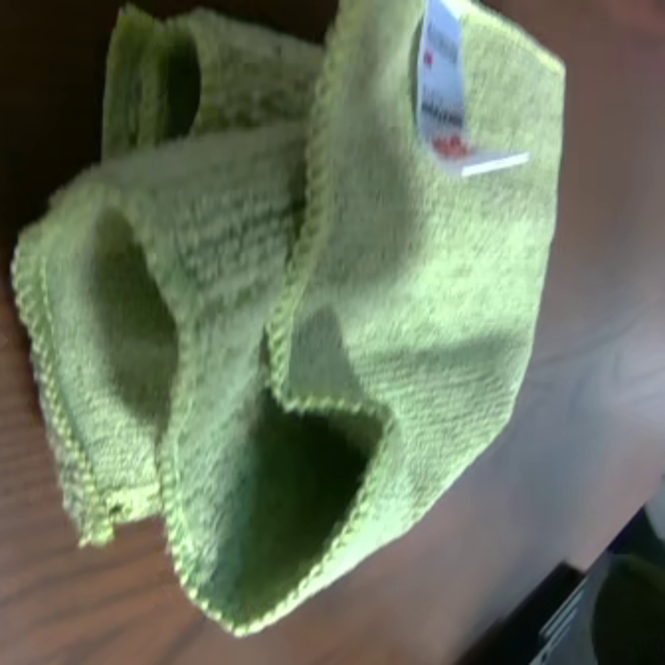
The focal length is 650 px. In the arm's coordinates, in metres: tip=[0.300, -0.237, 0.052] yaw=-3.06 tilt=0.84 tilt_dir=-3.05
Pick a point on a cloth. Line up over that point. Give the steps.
Cloth: at (321, 297)
Where the gripper would land: (211, 537)
Gap right in the image ≈ 0.024 m
Gap up in the image ≈ 0.035 m
Image right, in the arm's axes = (cos(yaw), sin(yaw)) = (cos(-3.06), sin(-3.06)) = (-0.997, -0.082)
Image up, in the arm's axes = (-sin(yaw), cos(yaw)) = (0.082, -0.997)
Move = gap right × image right + gap up × image up = 0.024 × (-0.997, -0.082) + 0.035 × (0.082, -0.997) = (-0.021, -0.037) m
Target = tip + move = (0.300, -0.237) + (-0.021, -0.037) = (0.279, -0.274) m
Length of the move = √((-0.021)² + (-0.037)²) = 0.043 m
Lined up already (within 0.02 m)? 0.043 ≥ 0.02, so no
